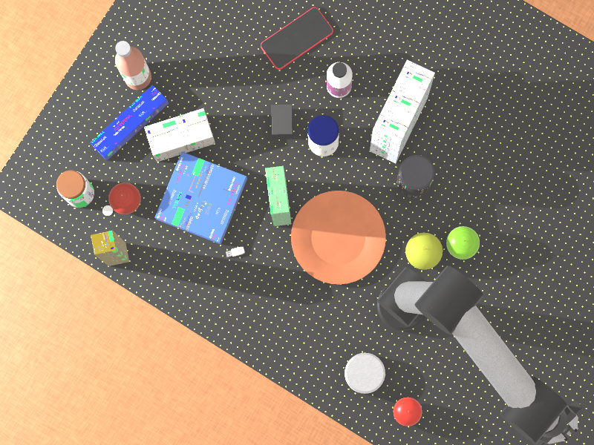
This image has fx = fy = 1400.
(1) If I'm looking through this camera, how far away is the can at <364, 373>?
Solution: 2.95 m.
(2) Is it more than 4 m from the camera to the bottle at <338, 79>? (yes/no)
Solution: No.
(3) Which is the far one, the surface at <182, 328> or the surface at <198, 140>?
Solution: The surface at <182, 328>.
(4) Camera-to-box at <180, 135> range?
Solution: 3.00 m.
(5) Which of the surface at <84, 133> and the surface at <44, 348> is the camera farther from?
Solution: The surface at <44, 348>.
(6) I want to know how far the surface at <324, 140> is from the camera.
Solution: 2.94 m.
